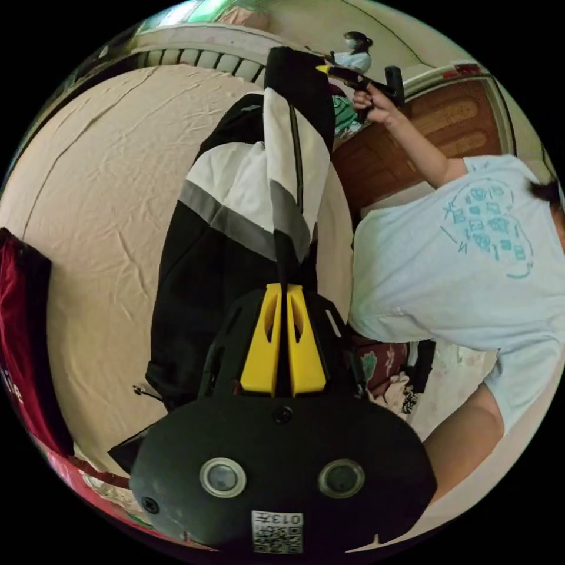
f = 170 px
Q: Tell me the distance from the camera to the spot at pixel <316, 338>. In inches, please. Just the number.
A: 3.2
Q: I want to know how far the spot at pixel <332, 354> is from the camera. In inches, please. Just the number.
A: 2.9
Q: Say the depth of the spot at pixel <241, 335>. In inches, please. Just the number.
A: 3.2
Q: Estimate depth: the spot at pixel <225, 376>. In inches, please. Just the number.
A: 2.4
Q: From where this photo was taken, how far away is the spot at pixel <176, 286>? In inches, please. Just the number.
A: 8.4
